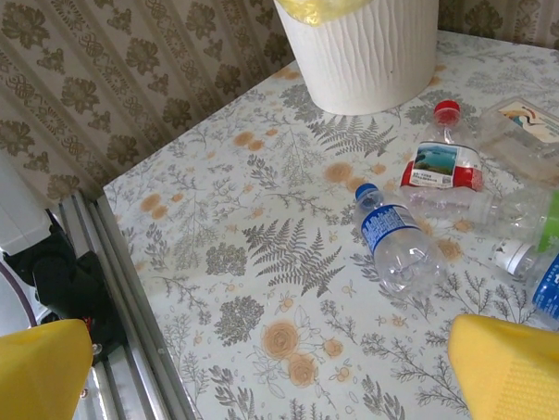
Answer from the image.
Operator: If you had to nudge the bottle located at [409, 262] out of the gripper's reach, which direction, left or right, in the camera frame would you nudge it? Answer in JSON.
Robot: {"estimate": "right"}
Operator: Which side, left or right, should the arm veer to deliberately nudge the bottle located at [409, 262]? Answer in JSON.
Robot: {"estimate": "right"}
Operator: From the wrist camera's view, if the gripper slides right, is it moving away from or toward the white cap located at [510, 250]? Answer in JSON.
Robot: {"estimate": "toward"}
